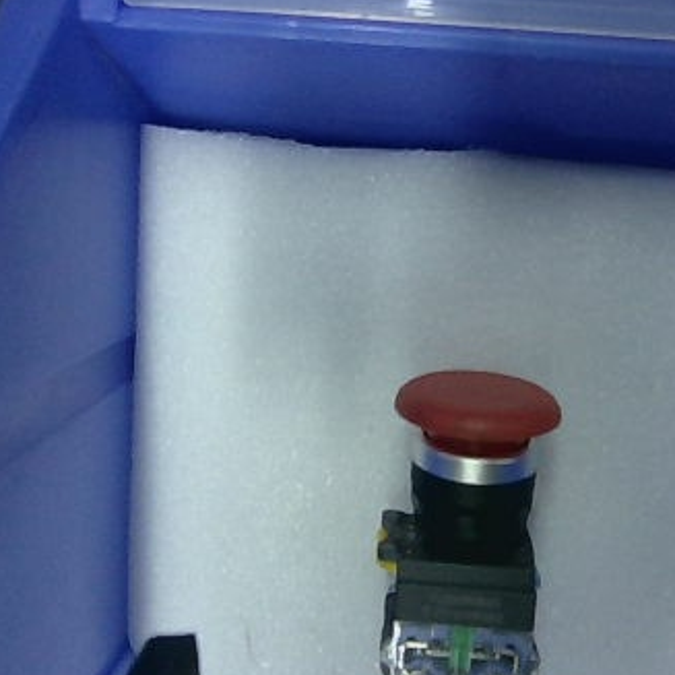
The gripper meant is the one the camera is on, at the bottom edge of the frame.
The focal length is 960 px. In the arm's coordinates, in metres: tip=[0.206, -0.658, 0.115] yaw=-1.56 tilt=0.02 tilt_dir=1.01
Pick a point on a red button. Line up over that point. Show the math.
Red button: pixel (473, 413)
Spot straight below the gripper: (486, 531)
Error right in the image ≈ -0.003 m
Error up in the image ≈ 0.029 m
Image right, in the arm's axes = (cos(yaw), sin(yaw)) = (cos(-1.56), sin(-1.56)) = (0.011, -1.000)
Image up, in the arm's axes = (-sin(yaw), cos(yaw)) = (1.000, 0.011)
Move = error right × image right + error up × image up = -0.003 × (0.011, -1.000) + 0.029 × (1.000, 0.011) = (0.029, 0.003) m
Goal = tip + move = (0.206, -0.658) + (0.029, 0.003) = (0.235, -0.655) m
Length of the move = √(0.029² + 0.003²) = 0.029 m
Lined up to begin with (within 0.02 m)? 0.029 ≥ 0.02, so no
